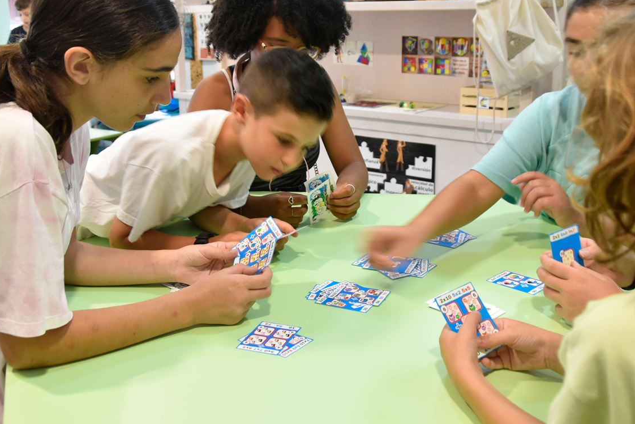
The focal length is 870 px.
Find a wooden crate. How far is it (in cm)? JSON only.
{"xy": [493, 101], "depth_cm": 287.1}
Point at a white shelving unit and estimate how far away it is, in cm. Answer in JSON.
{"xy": [407, 17], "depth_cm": 321.6}
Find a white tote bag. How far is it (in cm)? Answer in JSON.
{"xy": [515, 32], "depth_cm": 263.9}
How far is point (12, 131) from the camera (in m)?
1.309
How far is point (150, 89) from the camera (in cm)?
149.1
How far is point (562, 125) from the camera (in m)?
1.738
